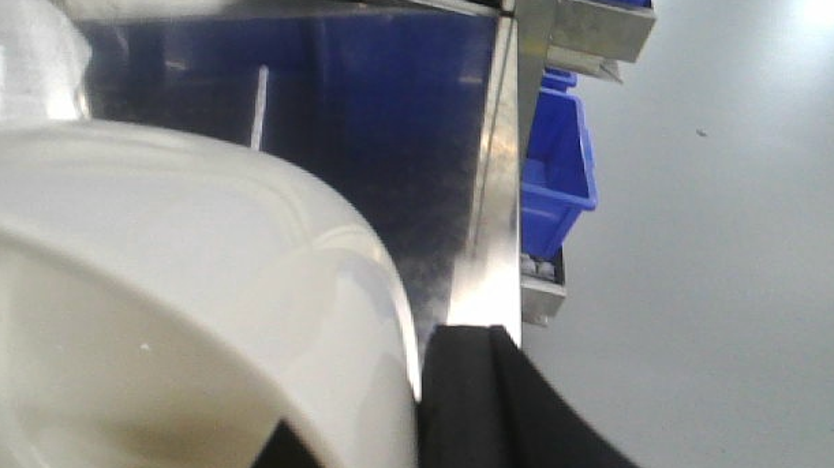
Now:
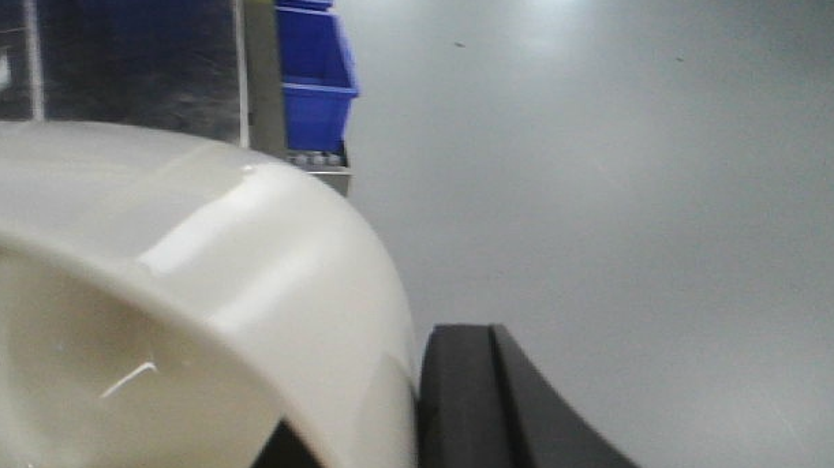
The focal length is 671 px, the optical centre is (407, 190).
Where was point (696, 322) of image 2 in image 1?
[779, 360]
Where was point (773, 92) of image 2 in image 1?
out of view
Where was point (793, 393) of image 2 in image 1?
out of view
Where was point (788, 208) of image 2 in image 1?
out of view
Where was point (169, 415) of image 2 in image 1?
hidden
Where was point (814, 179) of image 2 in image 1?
out of view
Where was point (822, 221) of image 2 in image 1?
out of view
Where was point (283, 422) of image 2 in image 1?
on the gripper
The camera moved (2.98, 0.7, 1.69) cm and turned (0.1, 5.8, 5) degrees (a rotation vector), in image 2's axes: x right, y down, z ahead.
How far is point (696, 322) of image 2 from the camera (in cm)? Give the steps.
Match in image 1: (779, 360)
Lens distortion: small
Without the rotation = (779, 360) rotated by (-0.1, -5.8, -5) degrees = (707, 324)
Parallax in x = 707 - 696 = 11 px
Pixels from centre = 707 - 407 = 300 px
Depth = (focal length · move right - pixels from centre · move ahead) / parallax = (671 · 2.98 - 300 · 1.69) / 11 = (1999.58 - 507) / 11 = 1492.58 / 11 = 135.7 cm
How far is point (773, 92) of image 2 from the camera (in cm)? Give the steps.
Match in image 1: out of view, so can't triangulate
Estimated depth ≈ 204.1 cm
